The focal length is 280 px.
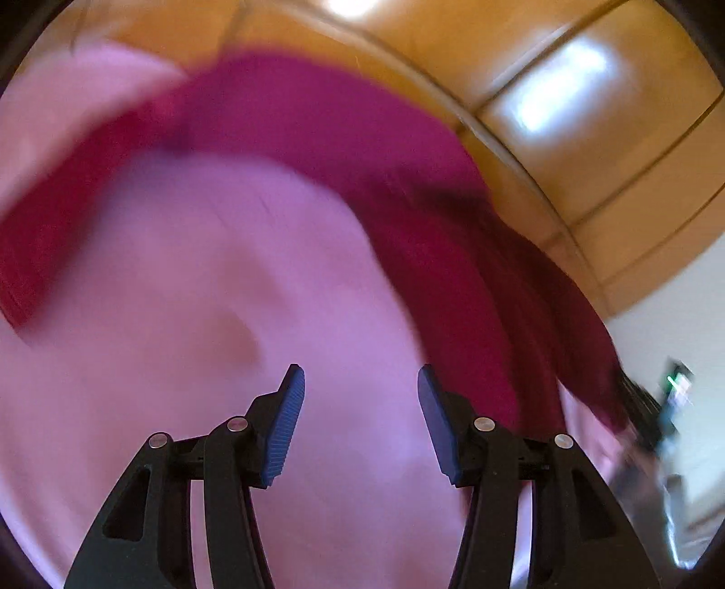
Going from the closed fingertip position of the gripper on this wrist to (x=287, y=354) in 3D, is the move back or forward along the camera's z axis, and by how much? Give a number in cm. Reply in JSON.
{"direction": "forward", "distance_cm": 3.3}

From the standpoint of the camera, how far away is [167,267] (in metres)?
0.138

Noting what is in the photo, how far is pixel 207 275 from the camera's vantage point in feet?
0.500

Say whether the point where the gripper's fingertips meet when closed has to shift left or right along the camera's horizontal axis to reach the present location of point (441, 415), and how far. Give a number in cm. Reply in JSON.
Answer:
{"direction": "right", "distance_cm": 2.7}

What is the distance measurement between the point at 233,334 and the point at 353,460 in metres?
0.104

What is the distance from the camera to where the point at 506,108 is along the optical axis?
33.4 centimetres

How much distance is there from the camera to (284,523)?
11.2 centimetres

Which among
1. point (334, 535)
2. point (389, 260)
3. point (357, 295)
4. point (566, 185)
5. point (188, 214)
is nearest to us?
point (334, 535)

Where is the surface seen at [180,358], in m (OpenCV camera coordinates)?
(-0.096, 0.029, 0.124)

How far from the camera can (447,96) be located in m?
0.338

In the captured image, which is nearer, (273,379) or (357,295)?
(273,379)

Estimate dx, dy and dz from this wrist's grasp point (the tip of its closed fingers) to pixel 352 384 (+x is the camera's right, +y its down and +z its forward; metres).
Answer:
(-0.006, 0.018, 0.049)

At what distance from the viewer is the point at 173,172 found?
164 mm

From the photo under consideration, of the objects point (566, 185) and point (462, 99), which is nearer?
point (462, 99)

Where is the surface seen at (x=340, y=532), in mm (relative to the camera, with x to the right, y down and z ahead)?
(-13, 131, 122)

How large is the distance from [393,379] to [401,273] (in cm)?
10.7

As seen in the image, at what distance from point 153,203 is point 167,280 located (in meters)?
0.064

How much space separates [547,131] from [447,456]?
21.60 inches

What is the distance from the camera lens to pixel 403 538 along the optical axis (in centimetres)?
13.3

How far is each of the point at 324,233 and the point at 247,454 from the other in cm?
19.5

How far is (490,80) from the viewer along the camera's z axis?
0.299 metres

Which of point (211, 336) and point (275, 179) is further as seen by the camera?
point (275, 179)

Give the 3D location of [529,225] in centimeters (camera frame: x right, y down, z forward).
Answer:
(39.0, -18.3, 55.4)

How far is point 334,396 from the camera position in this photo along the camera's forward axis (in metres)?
0.168

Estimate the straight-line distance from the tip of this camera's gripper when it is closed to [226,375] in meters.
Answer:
0.073

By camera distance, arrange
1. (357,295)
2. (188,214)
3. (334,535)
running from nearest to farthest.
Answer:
(334,535) → (188,214) → (357,295)

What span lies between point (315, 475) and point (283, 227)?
0.176m
